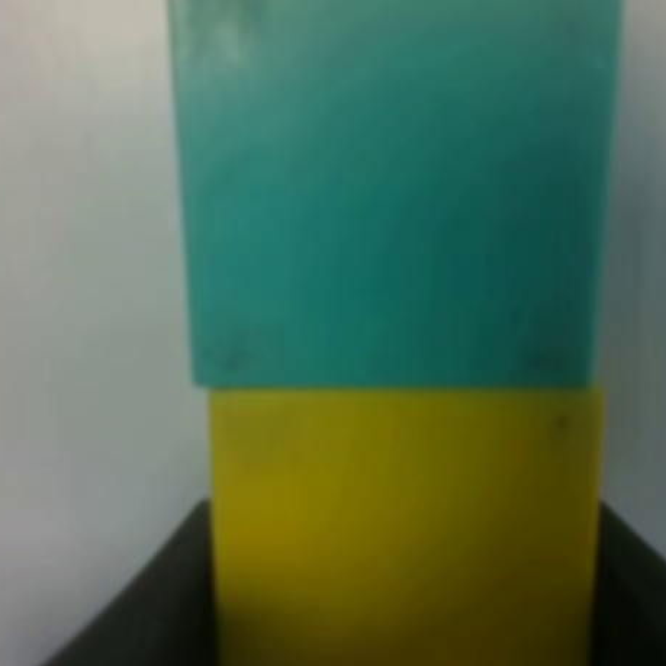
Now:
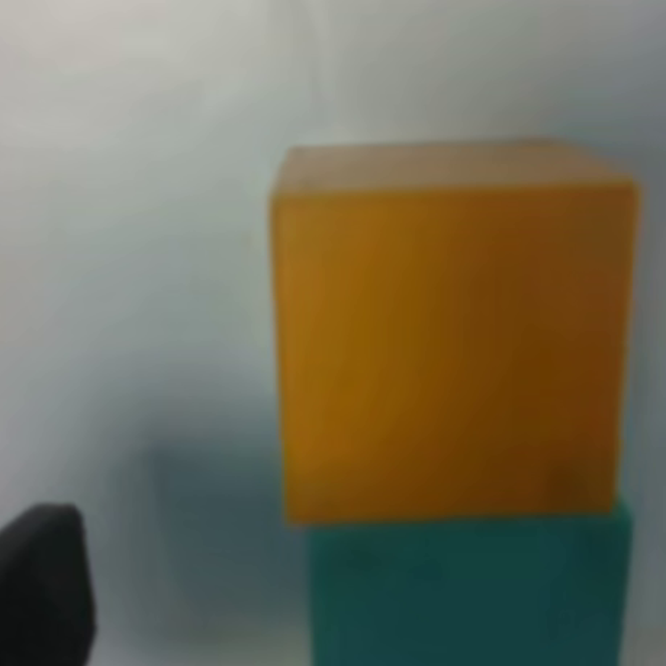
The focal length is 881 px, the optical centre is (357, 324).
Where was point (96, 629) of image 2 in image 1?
on the gripper
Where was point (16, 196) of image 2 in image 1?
out of view
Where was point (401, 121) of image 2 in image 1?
out of view
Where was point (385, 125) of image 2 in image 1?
out of view
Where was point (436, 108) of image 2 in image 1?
out of view
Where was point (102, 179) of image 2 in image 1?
out of view
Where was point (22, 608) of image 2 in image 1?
on the gripper
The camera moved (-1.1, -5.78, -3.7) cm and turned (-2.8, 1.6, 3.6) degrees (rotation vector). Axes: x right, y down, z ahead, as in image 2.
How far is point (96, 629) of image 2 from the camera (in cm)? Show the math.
Same point in image 1: it moves with the camera, so can't triangulate
Estimated depth ~ 11.3 cm
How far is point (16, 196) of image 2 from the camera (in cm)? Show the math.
Same point in image 1: out of view, so can't triangulate
Estimated depth ~ 13.2 cm
